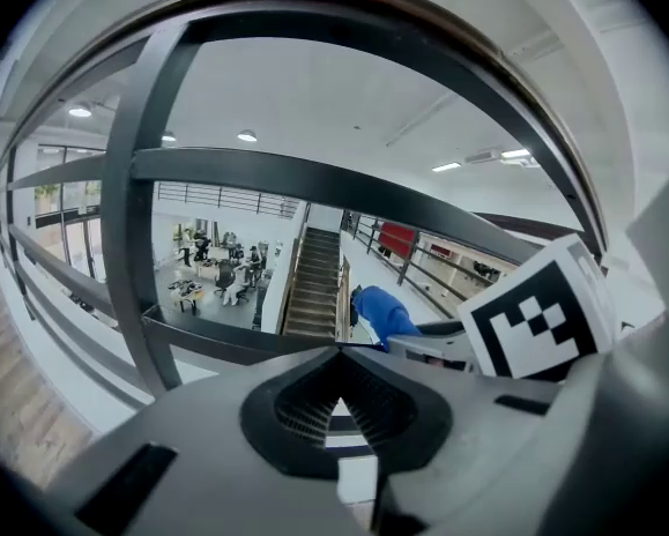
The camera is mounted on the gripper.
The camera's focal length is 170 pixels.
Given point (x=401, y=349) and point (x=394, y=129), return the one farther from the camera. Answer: point (x=394, y=129)
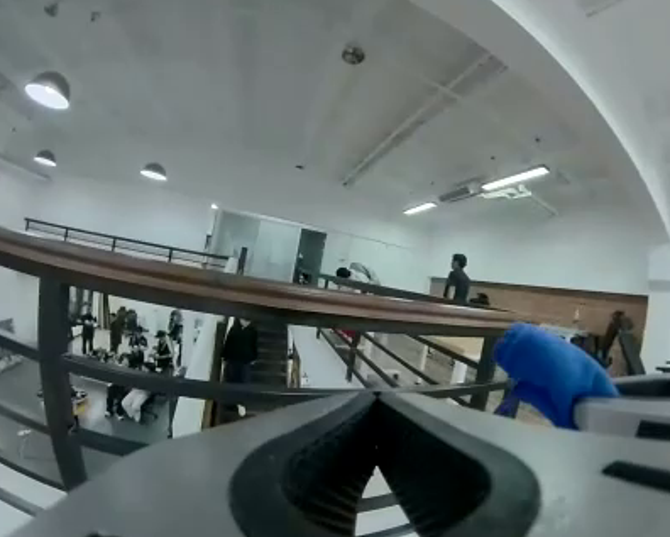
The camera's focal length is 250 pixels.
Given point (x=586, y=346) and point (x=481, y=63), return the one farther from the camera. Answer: point (x=586, y=346)
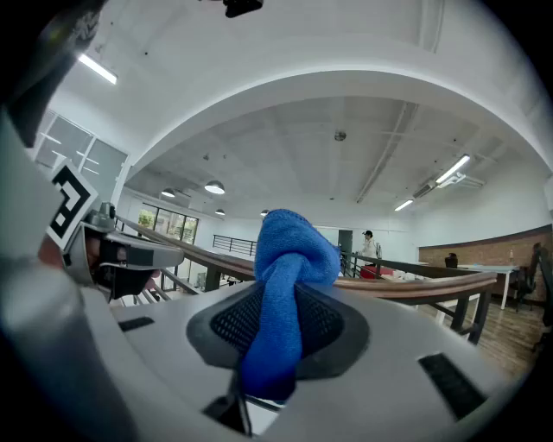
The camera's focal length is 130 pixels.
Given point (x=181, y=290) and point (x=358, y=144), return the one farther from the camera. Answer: point (x=181, y=290)
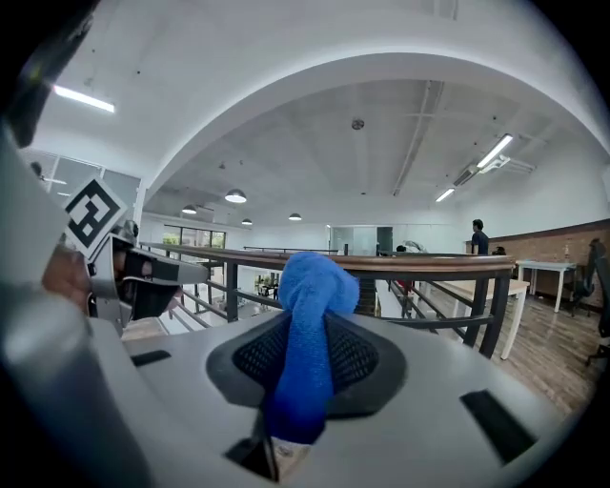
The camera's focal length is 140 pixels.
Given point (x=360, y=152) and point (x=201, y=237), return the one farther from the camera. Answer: point (x=201, y=237)
